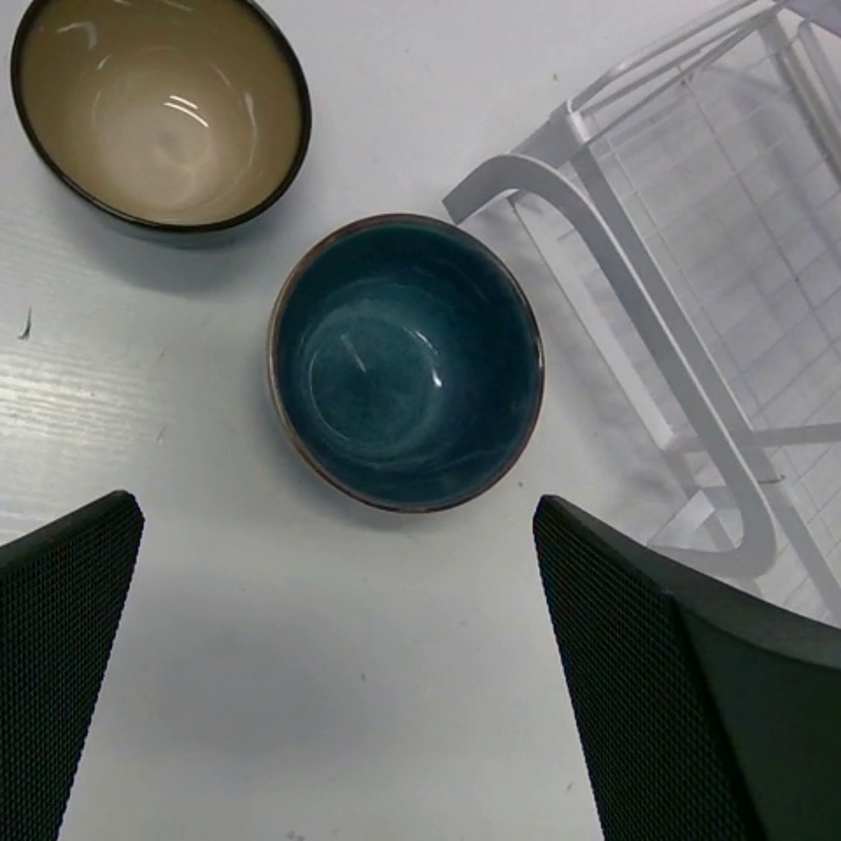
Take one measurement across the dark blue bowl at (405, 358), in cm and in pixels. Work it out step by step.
Actual span ≈ 13.7 cm
Edge pixels: (405, 216), (405, 510)
Span in pixels = 510 − 216 = 294 px
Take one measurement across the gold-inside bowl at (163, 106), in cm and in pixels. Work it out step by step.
Actual span ≈ 12.1 cm
Edge pixels: (20, 116), (310, 116)
Span in pixels = 310 − 20 = 290 px
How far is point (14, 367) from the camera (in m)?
0.317
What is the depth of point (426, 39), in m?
0.415
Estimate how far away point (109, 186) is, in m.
0.329
